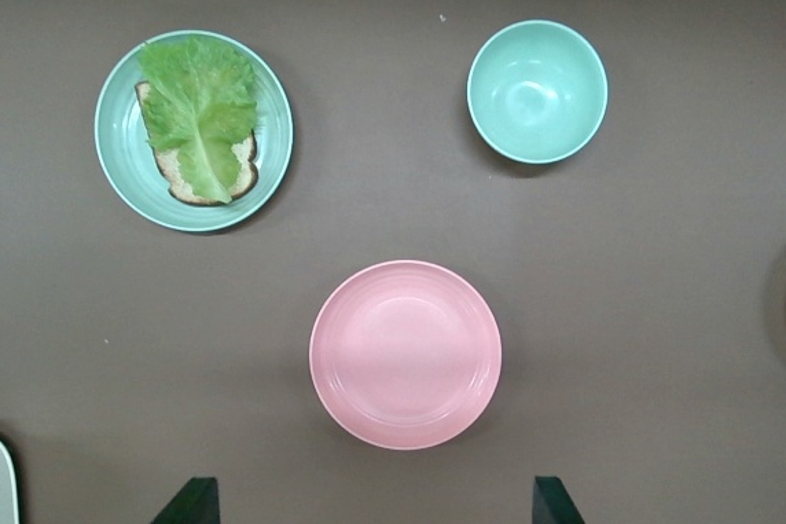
The TCP must translate sideways to align with the salmon-pink plate at x=404, y=352, by 0.3 centimetres to the right.
Looking down the gripper's axis, the fingertips are behind the salmon-pink plate at x=404, y=352 by 39.9 centimetres.
